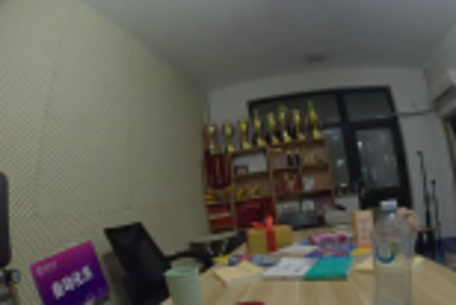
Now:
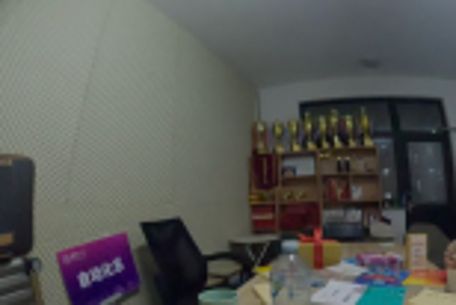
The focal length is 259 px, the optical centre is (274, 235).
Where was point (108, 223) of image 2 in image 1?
[74, 233]
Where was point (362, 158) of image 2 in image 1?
[312, 150]
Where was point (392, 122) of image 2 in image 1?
[340, 113]
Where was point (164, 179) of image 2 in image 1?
[122, 186]
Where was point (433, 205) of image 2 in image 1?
[386, 189]
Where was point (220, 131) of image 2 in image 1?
[172, 135]
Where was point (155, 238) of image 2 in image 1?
[119, 243]
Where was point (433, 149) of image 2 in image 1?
[384, 136]
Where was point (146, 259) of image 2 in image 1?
[113, 264]
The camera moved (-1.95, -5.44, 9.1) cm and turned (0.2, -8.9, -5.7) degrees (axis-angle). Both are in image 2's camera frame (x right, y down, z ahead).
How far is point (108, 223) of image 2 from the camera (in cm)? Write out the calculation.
In image 1: (74, 233)
Lens distortion: too large to triangulate
Estimated depth ≈ 152.8 cm
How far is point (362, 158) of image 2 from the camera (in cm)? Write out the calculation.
In image 1: (312, 150)
Lens distortion: too large to triangulate
Estimated depth ≈ 334.0 cm
